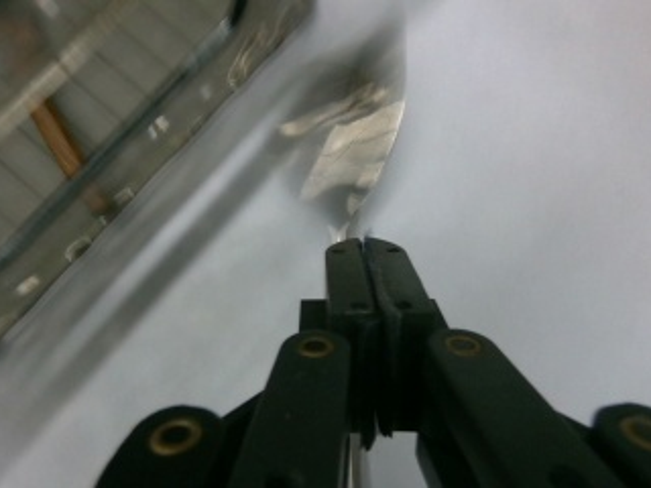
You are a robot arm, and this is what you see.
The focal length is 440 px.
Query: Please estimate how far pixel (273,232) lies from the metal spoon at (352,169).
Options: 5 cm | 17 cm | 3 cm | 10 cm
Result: 3 cm
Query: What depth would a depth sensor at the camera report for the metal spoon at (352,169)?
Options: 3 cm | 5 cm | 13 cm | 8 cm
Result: 13 cm
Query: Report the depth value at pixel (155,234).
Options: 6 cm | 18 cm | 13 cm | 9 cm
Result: 13 cm
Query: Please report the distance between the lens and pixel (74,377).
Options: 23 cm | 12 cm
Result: 12 cm
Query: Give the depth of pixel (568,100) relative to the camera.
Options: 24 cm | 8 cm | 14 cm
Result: 14 cm
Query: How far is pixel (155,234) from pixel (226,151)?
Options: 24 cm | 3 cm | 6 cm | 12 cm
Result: 3 cm
